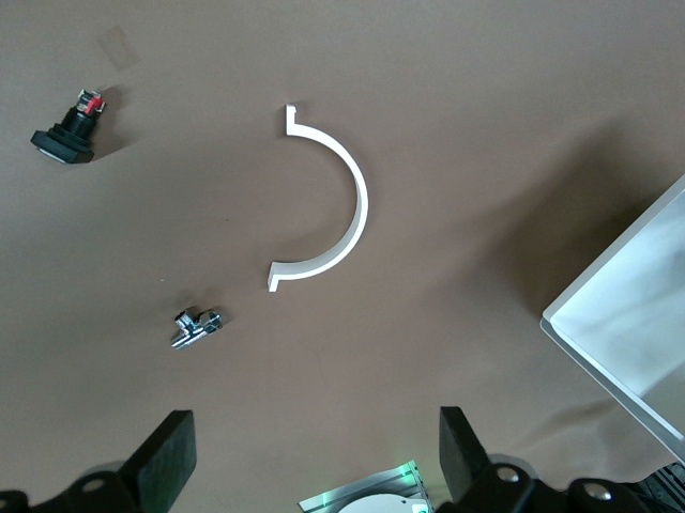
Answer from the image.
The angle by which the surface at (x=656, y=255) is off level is 10°.
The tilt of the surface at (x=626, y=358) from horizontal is 89°.
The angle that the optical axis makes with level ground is 63°.
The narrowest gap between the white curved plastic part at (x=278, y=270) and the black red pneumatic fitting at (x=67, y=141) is 15.4 centimetres.
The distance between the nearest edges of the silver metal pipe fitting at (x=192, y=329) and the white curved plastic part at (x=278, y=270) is 6.9 centimetres.
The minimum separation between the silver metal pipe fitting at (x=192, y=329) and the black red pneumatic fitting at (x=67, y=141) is 17.9 centimetres.
